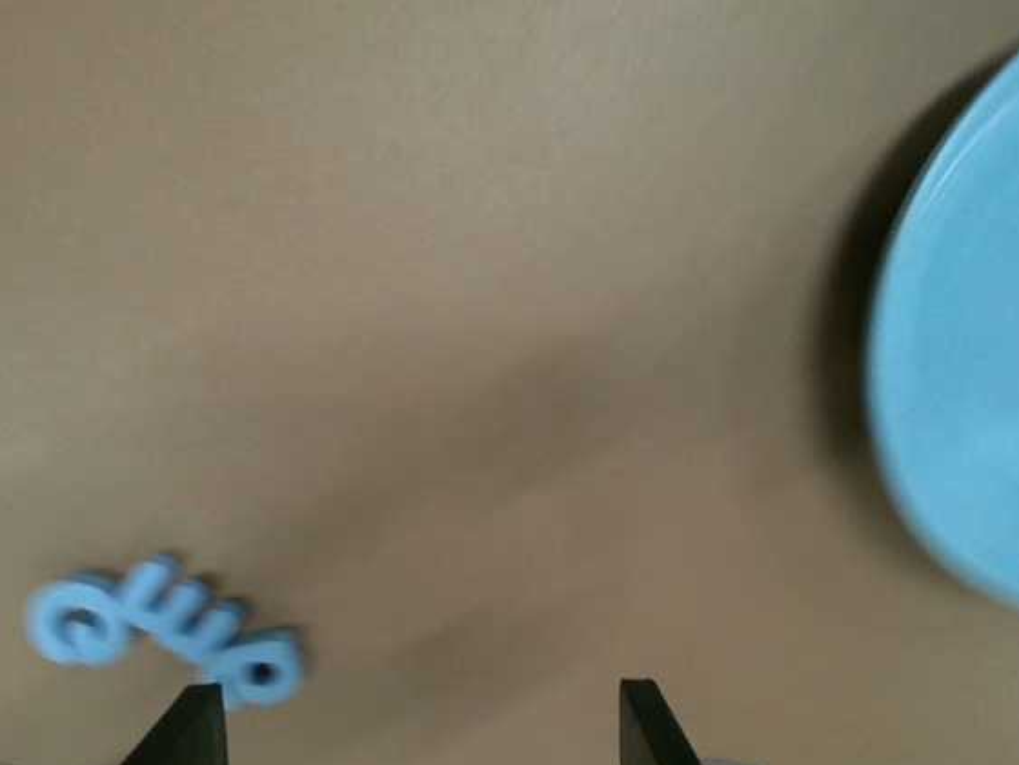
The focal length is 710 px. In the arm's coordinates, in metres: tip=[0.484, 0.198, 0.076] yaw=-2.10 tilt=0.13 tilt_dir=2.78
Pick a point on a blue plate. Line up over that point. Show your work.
Blue plate: at (959, 308)
Going straight down, the gripper lands at: (428, 555)
Error right in the image ~ 0.173 m
Error up in the image ~ 0.083 m
Image right, in the arm's axes = (cos(yaw), sin(yaw)) = (cos(-2.10), sin(-2.10)) = (-0.505, -0.863)
Image up, in the arm's axes = (-sin(yaw), cos(yaw)) = (0.863, -0.505)
Move = error right * image right + error up * image up = 0.173 * (-0.505, -0.863) + 0.083 * (0.863, -0.505) = (-0.016, -0.191) m
Target = tip + move = (0.484, 0.198) + (-0.016, -0.191) = (0.468, 0.007) m
Distance to move = sqrt((-0.016)**2 + (-0.191)**2) = 0.192 m
Already lined up (within 0.02 m)? 0.192 >= 0.02, so no
